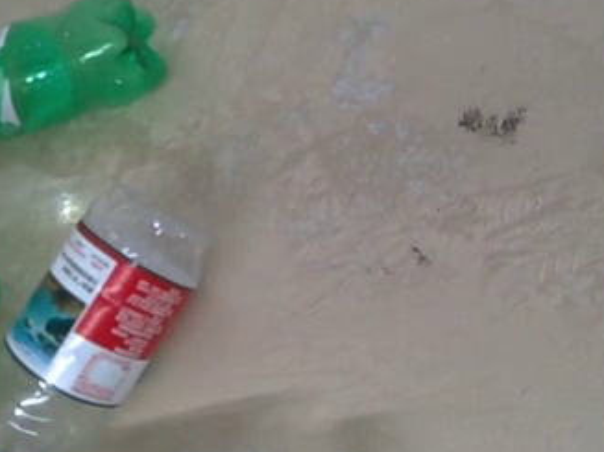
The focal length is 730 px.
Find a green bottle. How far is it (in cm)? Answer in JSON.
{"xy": [24, 76], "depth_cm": 38.9}
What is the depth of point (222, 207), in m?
0.38
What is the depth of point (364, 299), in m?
0.34
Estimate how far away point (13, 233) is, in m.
0.42
